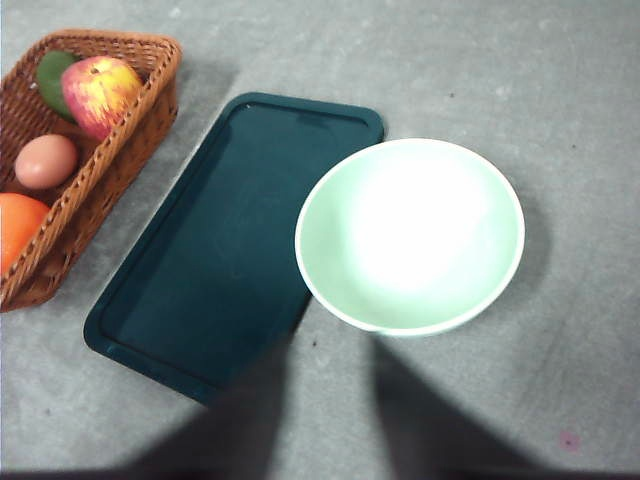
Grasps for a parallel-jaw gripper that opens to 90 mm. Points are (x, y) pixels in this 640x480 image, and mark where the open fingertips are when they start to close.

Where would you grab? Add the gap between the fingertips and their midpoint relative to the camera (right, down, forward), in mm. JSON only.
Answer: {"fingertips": [[293, 269], [357, 257]], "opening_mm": 46, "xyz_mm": [-2, 17, 310]}

